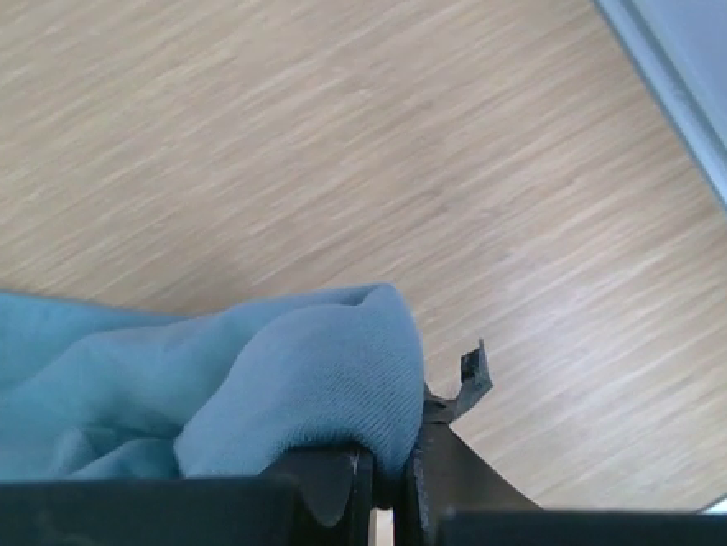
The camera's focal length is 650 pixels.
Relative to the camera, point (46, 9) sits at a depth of 51.3 cm.
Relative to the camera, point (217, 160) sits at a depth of 48.5 cm.
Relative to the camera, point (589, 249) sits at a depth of 45.3 cm.
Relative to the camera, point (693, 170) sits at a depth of 45.4 cm.
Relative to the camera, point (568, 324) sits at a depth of 44.7 cm.
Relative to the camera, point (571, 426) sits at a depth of 43.8 cm.
